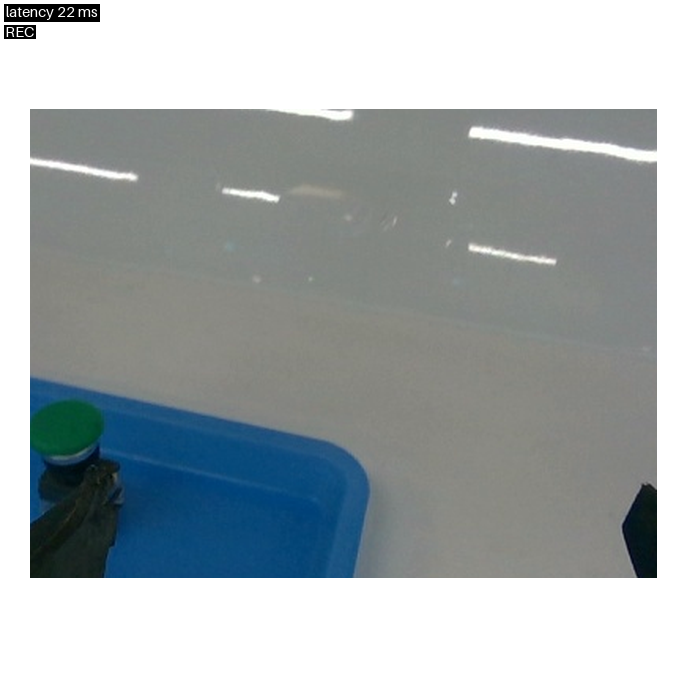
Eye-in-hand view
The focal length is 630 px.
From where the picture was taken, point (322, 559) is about thirty-four centimetres away.
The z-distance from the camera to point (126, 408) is forty centimetres.
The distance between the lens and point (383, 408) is forty-seven centimetres.
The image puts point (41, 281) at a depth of fifty-eight centimetres.
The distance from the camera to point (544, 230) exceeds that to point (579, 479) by twelve centimetres.
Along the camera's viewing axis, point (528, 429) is forty-seven centimetres out.
